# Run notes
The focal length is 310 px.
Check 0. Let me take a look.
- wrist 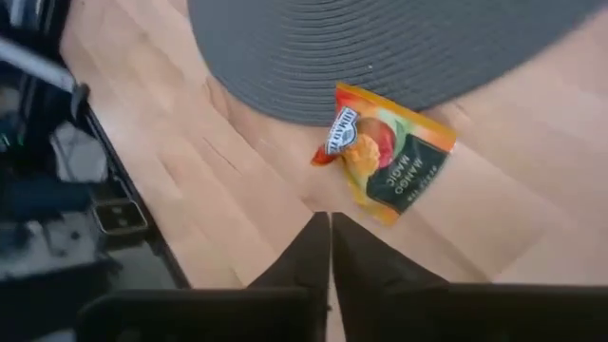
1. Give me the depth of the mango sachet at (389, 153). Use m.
0.172 meters
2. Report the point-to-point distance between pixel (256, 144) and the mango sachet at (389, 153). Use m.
0.115 meters
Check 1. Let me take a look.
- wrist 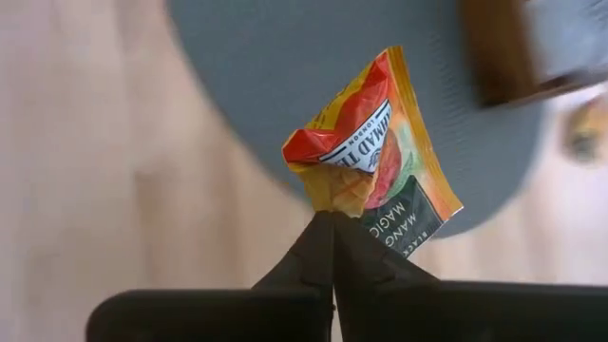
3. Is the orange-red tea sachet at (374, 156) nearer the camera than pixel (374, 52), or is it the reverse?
the orange-red tea sachet at (374, 156)
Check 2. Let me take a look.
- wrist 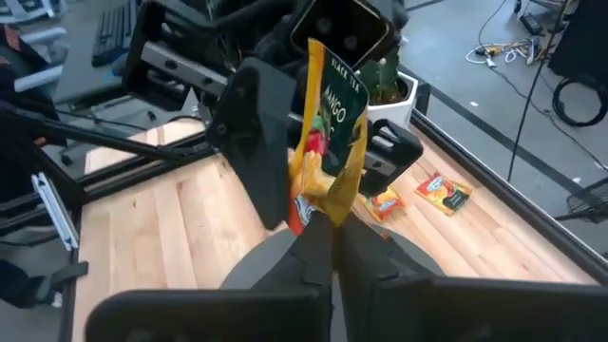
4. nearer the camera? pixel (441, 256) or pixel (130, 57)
pixel (130, 57)
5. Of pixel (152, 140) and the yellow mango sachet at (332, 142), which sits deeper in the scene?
pixel (152, 140)
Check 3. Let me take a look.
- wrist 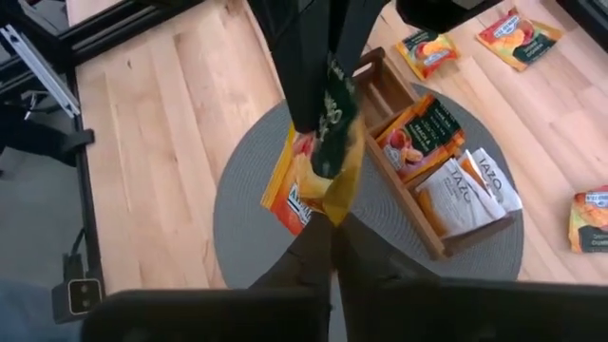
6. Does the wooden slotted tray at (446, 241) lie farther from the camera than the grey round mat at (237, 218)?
no
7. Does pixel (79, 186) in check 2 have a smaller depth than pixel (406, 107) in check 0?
no
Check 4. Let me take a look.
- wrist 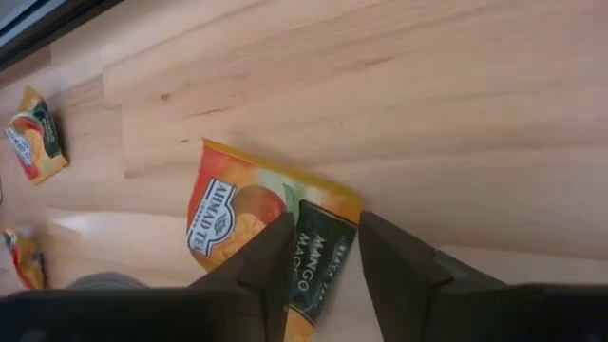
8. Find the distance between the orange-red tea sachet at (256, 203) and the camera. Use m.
0.124 meters
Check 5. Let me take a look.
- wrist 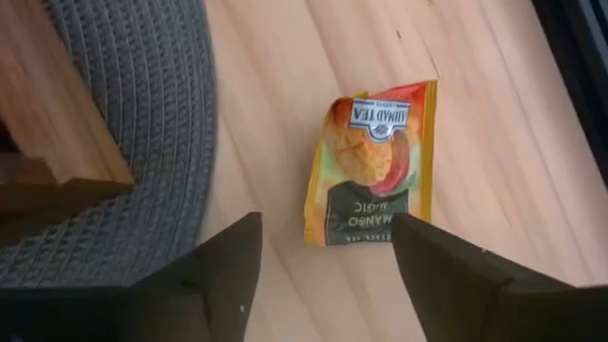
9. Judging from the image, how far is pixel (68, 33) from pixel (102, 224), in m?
0.076 meters
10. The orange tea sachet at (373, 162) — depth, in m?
0.134 meters
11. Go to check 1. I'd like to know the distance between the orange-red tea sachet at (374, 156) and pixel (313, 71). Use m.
0.111 meters
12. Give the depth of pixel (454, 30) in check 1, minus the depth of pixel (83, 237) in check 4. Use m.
0.035 meters
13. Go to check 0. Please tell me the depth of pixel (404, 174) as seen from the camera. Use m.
0.170 meters
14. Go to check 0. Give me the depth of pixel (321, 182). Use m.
0.210 meters
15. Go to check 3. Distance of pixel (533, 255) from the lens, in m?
0.329 meters
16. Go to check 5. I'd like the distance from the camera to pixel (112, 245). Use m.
0.117 meters
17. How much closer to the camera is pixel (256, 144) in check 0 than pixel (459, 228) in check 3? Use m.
0.058 meters
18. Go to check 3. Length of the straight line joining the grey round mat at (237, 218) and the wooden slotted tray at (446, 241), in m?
0.253 meters
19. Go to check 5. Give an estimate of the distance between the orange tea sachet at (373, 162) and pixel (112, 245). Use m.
0.110 meters
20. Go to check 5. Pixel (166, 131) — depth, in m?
0.125 meters
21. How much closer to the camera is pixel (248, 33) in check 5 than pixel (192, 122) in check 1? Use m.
0.026 meters
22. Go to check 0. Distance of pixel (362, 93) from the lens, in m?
0.180 meters
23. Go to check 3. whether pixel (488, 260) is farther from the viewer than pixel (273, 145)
no
